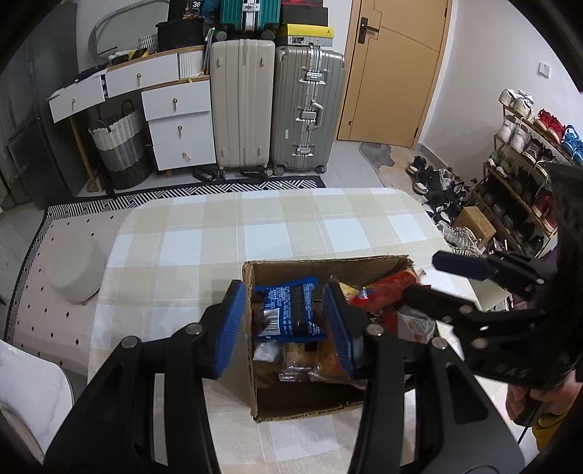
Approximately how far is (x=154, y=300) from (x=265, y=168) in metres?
1.291

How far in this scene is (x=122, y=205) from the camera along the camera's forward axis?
3.968 feet

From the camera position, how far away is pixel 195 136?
1204 mm

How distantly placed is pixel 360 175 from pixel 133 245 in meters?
1.705

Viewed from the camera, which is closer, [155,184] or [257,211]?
[257,211]

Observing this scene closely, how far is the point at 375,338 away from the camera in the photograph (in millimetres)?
68

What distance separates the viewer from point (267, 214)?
49.2 centimetres

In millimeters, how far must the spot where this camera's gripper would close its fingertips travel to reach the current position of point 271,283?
160

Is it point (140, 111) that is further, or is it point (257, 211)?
point (140, 111)

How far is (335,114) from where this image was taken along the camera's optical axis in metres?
1.291

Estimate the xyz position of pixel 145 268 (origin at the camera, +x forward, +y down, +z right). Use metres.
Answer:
(0.364, 0.075, -0.270)

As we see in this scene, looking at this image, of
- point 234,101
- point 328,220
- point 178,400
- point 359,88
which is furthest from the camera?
point 359,88

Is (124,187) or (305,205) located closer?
(305,205)

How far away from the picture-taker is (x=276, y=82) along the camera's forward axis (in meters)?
1.082

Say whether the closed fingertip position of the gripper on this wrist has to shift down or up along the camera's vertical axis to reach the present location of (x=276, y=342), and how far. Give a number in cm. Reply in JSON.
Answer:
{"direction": "down", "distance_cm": 9.1}

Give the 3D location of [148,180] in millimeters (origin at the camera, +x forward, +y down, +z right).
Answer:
(1395, -359, -1009)

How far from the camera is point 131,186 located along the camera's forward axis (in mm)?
1316

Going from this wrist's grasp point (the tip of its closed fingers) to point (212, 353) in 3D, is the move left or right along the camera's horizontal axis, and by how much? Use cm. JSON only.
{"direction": "left", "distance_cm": 2.5}

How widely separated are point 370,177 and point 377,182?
0.259 ft

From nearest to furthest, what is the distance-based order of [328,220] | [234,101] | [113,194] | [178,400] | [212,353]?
[178,400] < [212,353] < [328,220] < [234,101] < [113,194]

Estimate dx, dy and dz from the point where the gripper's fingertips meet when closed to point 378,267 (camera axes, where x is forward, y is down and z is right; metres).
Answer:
(0.154, 0.018, 0.126)

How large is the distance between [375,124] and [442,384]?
265.6cm

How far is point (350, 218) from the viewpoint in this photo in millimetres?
504

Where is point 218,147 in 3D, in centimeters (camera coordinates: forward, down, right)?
(128.8, -50.9, -41.8)

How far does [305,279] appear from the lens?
0.916ft

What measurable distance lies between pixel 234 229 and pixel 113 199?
54.62 inches

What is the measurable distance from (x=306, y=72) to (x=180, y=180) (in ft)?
3.530
